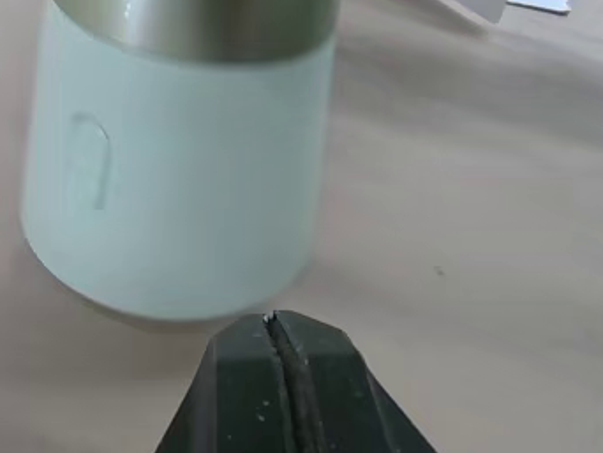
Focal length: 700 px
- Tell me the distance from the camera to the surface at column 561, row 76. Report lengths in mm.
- 364 mm
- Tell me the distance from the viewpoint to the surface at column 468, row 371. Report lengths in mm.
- 205 mm
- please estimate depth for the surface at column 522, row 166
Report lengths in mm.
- 296 mm
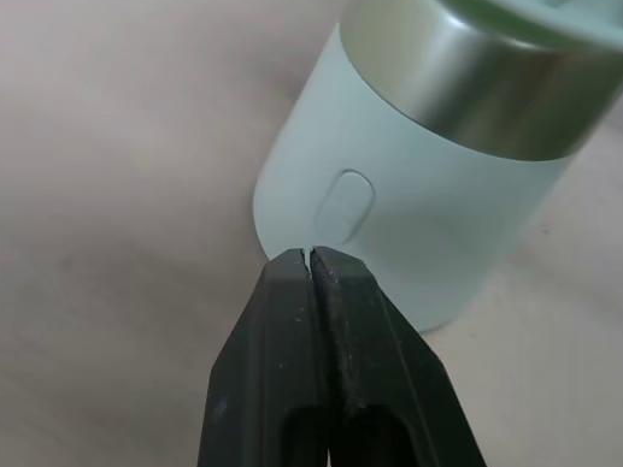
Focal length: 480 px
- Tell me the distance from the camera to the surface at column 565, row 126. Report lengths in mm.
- 103 mm
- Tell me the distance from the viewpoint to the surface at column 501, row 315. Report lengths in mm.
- 156 mm
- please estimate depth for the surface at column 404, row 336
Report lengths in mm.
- 68 mm
